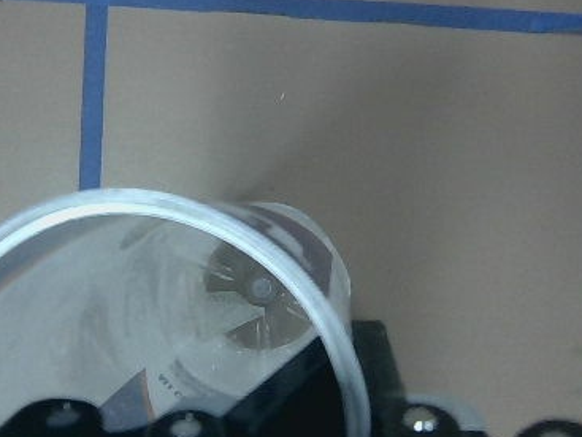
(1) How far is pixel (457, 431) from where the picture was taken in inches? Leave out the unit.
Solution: 4.5
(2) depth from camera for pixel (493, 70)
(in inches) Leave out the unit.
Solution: 12.9
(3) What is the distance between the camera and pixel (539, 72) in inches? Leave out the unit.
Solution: 12.9
